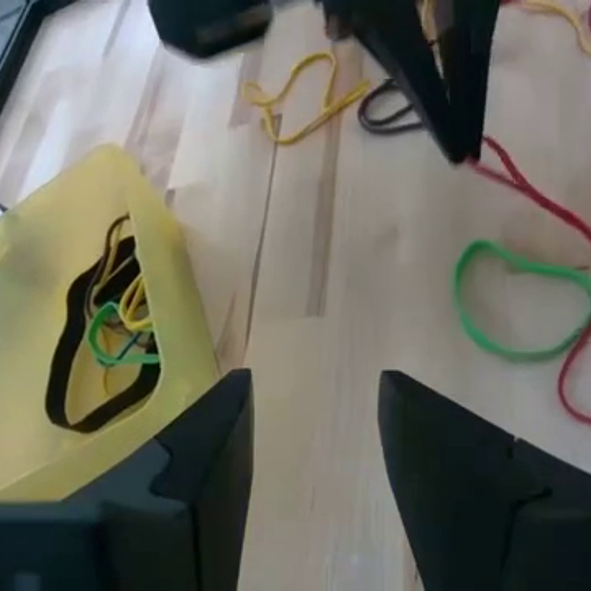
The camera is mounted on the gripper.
The side-to-side move that centers the gripper on the shallow yellow plastic bin at (20, 352) is 6.6 inches to the left.
The camera's distance to the shallow yellow plastic bin at (20, 352) comes out to 13.1 inches.
